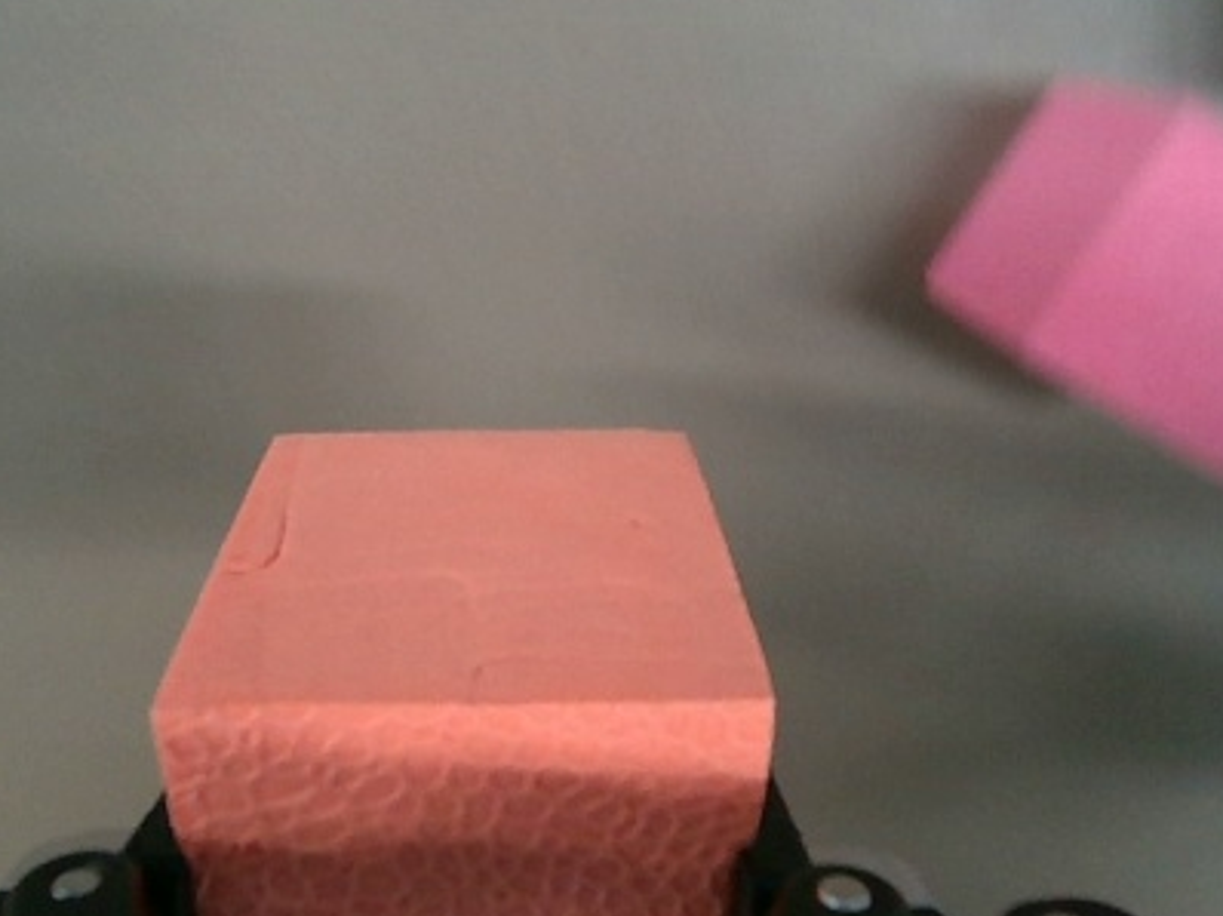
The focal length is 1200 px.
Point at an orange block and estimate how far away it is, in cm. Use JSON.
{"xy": [465, 708], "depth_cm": 11.2}
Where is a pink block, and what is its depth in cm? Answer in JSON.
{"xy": [1169, 268], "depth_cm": 24.5}
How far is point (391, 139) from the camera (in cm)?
28.8
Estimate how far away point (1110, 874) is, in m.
0.362
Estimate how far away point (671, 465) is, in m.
0.154
